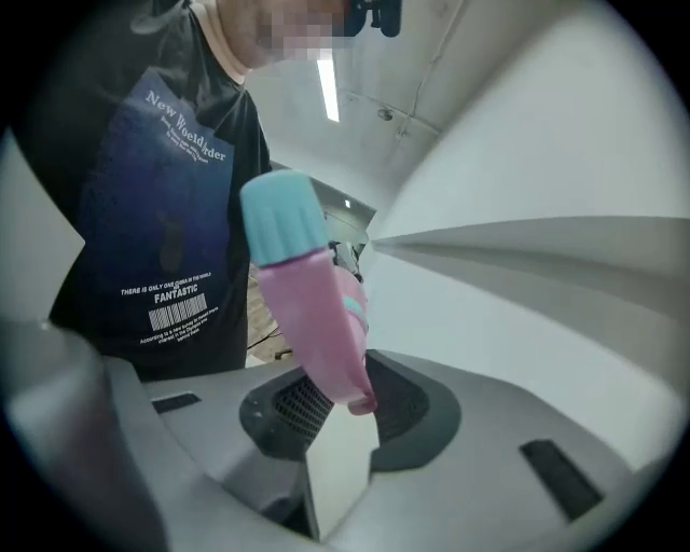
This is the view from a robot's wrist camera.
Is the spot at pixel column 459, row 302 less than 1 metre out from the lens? yes
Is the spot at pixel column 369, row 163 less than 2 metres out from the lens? no
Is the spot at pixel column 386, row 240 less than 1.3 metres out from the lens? no
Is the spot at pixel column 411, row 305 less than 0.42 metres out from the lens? no
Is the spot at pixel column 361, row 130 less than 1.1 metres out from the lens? no
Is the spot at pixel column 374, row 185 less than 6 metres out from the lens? yes
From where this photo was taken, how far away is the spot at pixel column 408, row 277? 1.07 metres
